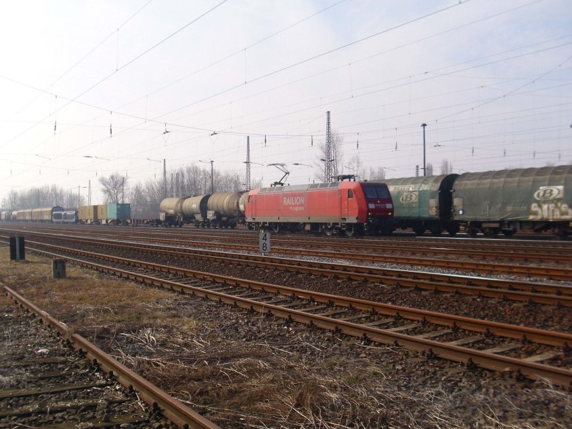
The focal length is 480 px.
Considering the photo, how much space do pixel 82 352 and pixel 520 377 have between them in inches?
226

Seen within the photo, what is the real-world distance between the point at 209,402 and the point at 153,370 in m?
1.26

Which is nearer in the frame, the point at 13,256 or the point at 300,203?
the point at 13,256

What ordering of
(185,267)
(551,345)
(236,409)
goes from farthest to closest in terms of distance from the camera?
1. (185,267)
2. (551,345)
3. (236,409)

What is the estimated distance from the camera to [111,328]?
822 centimetres

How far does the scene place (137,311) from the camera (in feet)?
31.7

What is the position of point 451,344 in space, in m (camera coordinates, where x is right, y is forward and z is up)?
(2.35, 6.85, -1.84)

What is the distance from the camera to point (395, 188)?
29.3 meters

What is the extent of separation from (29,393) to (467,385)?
4.96 m

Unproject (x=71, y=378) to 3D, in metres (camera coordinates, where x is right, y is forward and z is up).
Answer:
(-2.64, 5.86, -2.02)

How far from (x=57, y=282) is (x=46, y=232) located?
33749mm

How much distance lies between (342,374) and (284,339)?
1900 millimetres

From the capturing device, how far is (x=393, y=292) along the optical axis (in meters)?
10.8

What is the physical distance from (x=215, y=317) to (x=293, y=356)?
297 cm

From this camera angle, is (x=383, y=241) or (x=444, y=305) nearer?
(x=444, y=305)

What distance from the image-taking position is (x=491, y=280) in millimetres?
10870

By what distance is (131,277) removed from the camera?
14534 mm

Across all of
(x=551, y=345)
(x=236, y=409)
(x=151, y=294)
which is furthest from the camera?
(x=151, y=294)

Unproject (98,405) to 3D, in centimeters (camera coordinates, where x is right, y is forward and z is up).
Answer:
(-194, 495, -198)

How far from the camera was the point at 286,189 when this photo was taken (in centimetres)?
3024

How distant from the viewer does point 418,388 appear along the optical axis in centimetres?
546

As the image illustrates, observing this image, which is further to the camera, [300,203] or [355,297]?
[300,203]

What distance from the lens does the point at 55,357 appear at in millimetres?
6711
